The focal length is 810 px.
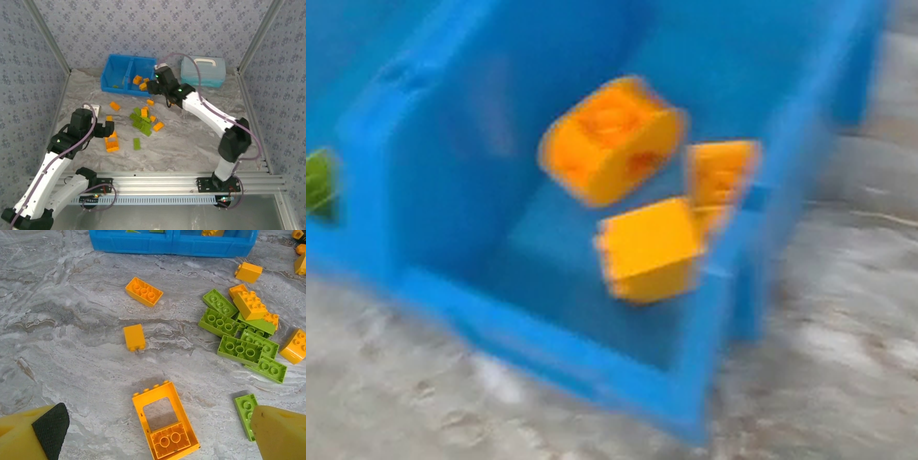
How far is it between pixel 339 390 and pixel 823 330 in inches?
8.86

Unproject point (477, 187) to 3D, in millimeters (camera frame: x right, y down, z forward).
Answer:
(-60, -19, 379)

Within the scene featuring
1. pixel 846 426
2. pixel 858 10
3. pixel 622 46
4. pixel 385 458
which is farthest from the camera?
pixel 622 46

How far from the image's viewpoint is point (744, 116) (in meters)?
0.431

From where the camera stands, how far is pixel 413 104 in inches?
12.67

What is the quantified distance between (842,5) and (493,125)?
16.0 cm

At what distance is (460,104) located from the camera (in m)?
0.348

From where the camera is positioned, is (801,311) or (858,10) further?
(801,311)

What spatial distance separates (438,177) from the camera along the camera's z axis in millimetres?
350

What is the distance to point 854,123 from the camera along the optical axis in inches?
16.46

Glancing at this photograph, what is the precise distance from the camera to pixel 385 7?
0.507m

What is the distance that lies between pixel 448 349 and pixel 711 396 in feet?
0.416

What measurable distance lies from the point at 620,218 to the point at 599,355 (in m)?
0.076

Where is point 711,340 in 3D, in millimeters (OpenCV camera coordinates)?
(35, 39, 279)

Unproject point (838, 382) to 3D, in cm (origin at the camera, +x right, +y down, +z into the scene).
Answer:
(10.0, 6.8, 34.8)

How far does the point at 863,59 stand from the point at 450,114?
7.49 inches

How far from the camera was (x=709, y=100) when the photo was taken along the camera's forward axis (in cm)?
44.0

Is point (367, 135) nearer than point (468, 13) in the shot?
Yes

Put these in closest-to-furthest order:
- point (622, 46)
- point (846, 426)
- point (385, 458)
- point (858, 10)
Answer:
point (858, 10)
point (846, 426)
point (385, 458)
point (622, 46)

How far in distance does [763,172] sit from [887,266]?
12.9cm

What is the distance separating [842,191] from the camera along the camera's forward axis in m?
0.399

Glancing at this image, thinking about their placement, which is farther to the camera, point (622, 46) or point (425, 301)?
point (622, 46)

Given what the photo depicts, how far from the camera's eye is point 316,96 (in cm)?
48.5
